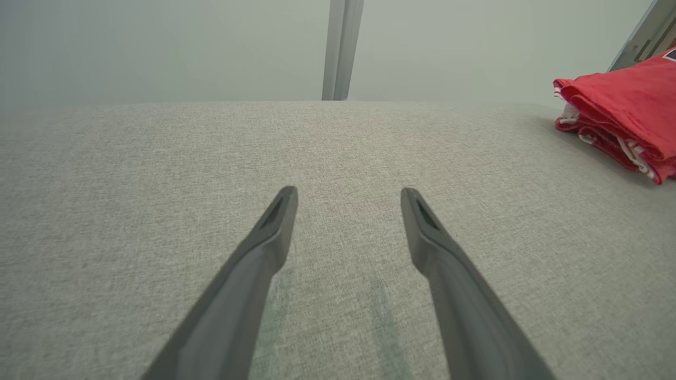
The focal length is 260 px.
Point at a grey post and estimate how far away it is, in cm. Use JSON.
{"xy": [343, 48], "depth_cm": 58.9}
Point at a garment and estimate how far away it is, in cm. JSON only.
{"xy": [623, 111], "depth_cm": 28.7}
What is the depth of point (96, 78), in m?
0.466
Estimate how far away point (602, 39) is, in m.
0.797
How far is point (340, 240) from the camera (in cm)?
15.1
